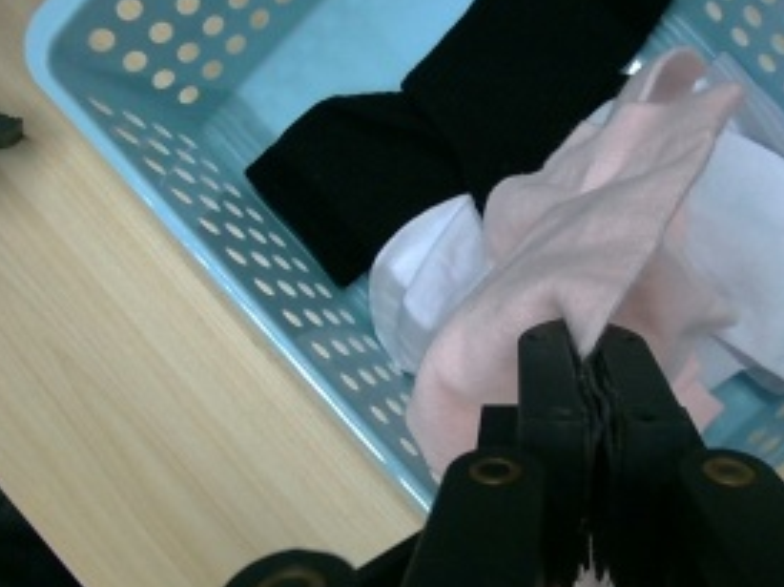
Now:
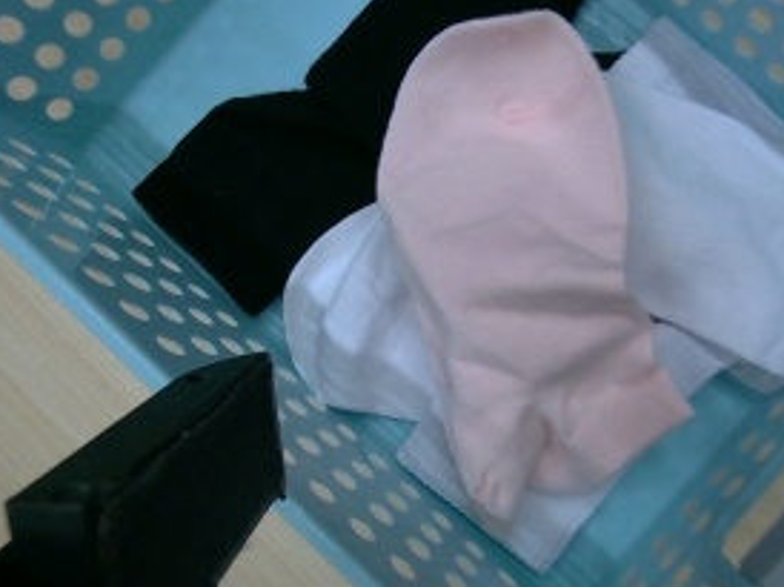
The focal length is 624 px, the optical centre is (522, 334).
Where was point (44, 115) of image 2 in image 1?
[176, 101]
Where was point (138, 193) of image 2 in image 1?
[250, 172]
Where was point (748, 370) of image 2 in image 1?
[763, 375]
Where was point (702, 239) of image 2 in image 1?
[736, 260]
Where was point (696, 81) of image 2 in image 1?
[747, 115]
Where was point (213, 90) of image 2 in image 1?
[316, 83]
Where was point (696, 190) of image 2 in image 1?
[736, 216]
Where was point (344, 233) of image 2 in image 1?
[426, 223]
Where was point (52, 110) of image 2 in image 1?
[183, 96]
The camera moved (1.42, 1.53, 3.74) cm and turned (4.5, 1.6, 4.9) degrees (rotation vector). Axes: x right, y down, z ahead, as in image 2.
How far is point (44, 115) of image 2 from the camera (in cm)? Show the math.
Same point in image 1: (176, 101)
Lens distortion: small
Corrected for the turn = (176, 101) rotated by (-4.5, -1.6, -4.9) degrees = (145, 183)
Disparity in x = 145 - 44 = 101 px
Pixels from centre = 145 - 522 = -377 px
Depth = (focal length * move right - pixels from centre * move ahead) / disparity = (624 * 1.42 - (-377) * 3.74) / 101 = (886.08 - (-1409.98)) / 101 = 2296.06 / 101 = 22.7 cm
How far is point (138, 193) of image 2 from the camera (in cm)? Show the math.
Same point in image 1: (250, 172)
Lens distortion: small
Corrected for the turn = (250, 172) rotated by (-4.5, -1.6, -4.9) degrees = (223, 246)
Disparity in x = 223 - 138 = 85 px
Pixels from centre = 223 - 522 = -299 px
Depth = (focal length * move right - pixels from centre * move ahead) / disparity = (624 * 1.42 - (-299) * 3.74) / 85 = (886.08 - (-1118.26)) / 85 = 2004.34 / 85 = 23.6 cm
